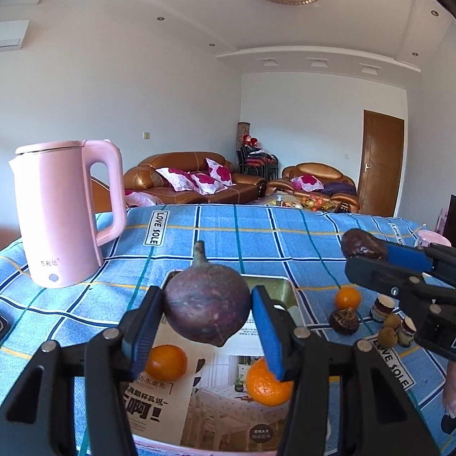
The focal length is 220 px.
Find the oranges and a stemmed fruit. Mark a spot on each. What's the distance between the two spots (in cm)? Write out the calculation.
Oranges: at (165, 363), depth ≈ 15.6 cm
Stemmed fruit: at (207, 309), depth ≈ 9.9 cm
Gap across the image ≈ 7.8 cm
Depth gap = 15.6 − 9.9 = 5.7 cm
Straight-line distance = √(gap across the image² + depth gap²) = √(7.8² + 5.7²) = 9.7 cm
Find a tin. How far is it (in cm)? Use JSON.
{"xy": [288, 287], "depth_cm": 24.0}
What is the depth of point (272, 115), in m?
3.85
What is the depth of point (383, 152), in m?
2.88
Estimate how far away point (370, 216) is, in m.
0.47
